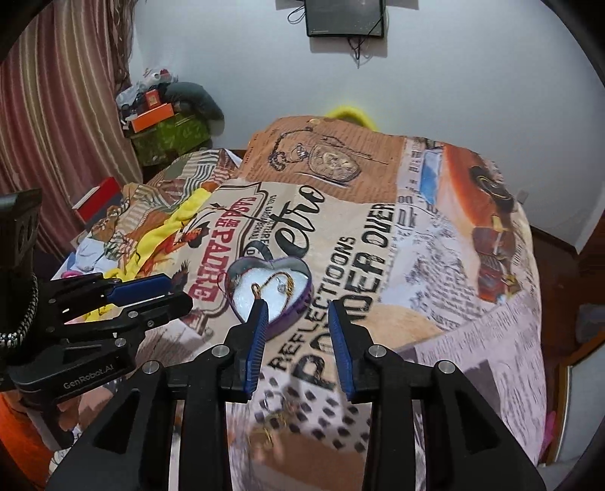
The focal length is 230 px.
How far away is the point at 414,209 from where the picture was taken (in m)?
0.369

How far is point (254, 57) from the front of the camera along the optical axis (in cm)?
105.0

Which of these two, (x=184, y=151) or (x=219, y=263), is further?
(x=184, y=151)

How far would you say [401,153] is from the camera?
1.917 ft

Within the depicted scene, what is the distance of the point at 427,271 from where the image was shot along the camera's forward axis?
25.9 centimetres

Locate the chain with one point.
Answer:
[290, 287]

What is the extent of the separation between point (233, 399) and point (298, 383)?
13.8 centimetres

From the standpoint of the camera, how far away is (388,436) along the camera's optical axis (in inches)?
1.64

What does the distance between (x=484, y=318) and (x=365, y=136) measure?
0.574 meters

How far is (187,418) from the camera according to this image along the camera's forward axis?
0.155 ft

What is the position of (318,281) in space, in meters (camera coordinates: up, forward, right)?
(-0.039, 0.290, 0.030)

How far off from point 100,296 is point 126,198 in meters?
0.932

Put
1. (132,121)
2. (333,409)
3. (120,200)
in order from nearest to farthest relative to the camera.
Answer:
(333,409) < (120,200) < (132,121)

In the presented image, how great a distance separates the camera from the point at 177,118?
1.220 metres

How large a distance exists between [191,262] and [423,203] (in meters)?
0.417

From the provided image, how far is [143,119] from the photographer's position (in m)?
1.042

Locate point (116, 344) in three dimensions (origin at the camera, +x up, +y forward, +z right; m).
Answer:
(-0.049, 0.087, -0.092)

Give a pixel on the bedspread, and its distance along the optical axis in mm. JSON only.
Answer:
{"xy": [434, 264], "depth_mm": 280}

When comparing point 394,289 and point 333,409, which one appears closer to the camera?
point 333,409
